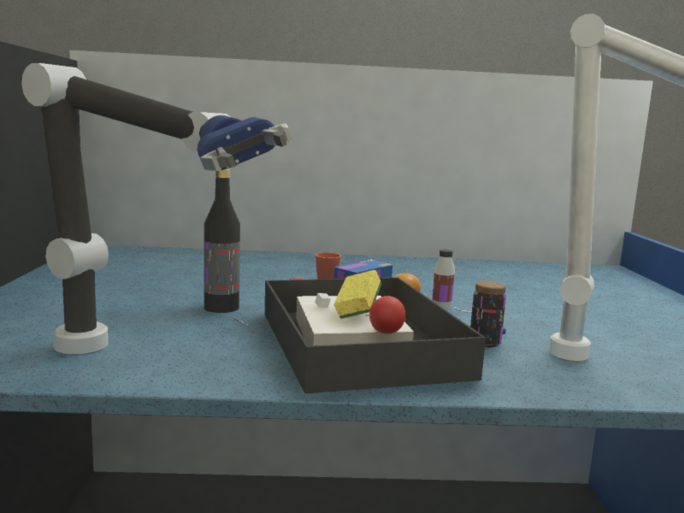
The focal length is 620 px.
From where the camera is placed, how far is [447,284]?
1.418 metres

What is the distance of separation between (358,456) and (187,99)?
4.242 feet

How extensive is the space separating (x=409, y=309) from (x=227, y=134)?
592mm

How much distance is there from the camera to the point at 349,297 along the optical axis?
1.137 metres

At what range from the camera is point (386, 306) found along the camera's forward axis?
1052 millimetres

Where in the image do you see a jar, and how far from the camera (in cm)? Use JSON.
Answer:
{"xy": [489, 311], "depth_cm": 116.8}

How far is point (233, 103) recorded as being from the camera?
73.28 inches

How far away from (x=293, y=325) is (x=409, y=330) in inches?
8.49

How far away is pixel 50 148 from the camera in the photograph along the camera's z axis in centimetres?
100.6

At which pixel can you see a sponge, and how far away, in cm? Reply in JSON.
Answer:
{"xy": [357, 294], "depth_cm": 113.2}

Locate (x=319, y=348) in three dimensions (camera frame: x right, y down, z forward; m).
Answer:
(-0.034, 0.139, 0.938)

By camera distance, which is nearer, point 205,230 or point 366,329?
point 366,329

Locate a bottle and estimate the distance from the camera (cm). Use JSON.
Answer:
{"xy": [221, 250], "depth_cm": 129.0}

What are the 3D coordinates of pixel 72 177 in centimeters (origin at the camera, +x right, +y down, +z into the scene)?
(-44.1, -12.9, 101.6)

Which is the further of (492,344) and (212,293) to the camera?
(212,293)

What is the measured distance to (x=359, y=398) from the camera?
94.2 cm

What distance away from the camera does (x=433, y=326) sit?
119.9 cm

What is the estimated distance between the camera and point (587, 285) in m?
1.101

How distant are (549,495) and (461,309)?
1.038m

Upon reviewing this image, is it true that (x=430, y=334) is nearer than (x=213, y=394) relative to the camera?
No
